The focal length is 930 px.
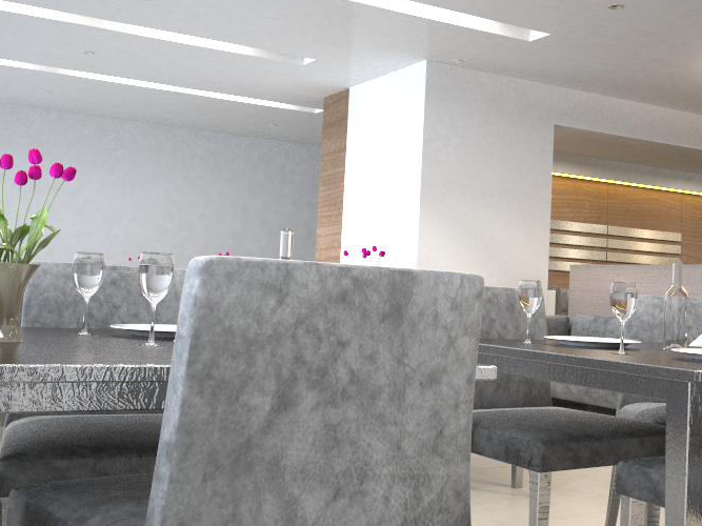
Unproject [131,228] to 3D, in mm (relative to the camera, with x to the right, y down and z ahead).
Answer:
(-2435, -384, 10527)

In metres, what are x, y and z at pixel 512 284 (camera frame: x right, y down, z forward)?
(1.28, 0.17, 7.33)

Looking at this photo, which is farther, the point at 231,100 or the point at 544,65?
the point at 231,100

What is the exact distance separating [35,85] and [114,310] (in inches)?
297

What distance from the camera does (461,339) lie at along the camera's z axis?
1.12m

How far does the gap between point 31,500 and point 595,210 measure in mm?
8692

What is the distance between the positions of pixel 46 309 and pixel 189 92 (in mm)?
7137

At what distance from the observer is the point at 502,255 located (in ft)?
23.9

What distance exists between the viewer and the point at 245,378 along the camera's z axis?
974mm

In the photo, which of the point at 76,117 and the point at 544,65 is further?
the point at 76,117

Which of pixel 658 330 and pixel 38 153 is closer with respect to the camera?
pixel 38 153

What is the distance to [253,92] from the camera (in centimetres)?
855

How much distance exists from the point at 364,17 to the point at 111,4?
164cm

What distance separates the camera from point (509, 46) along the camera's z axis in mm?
6456

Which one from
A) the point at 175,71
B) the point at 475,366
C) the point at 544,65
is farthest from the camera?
the point at 175,71

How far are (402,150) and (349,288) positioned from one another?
247 inches

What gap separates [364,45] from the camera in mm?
6689

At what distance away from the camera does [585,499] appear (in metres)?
3.43

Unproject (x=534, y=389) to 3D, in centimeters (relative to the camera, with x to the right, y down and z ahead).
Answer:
(48, 33, 242)

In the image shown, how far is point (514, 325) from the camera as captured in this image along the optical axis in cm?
240

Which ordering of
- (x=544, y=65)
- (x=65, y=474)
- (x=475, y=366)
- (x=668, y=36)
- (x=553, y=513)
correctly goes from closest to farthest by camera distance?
(x=475, y=366), (x=65, y=474), (x=553, y=513), (x=668, y=36), (x=544, y=65)

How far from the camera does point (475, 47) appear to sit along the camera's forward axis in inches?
258

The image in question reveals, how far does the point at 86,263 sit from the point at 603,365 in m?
0.89
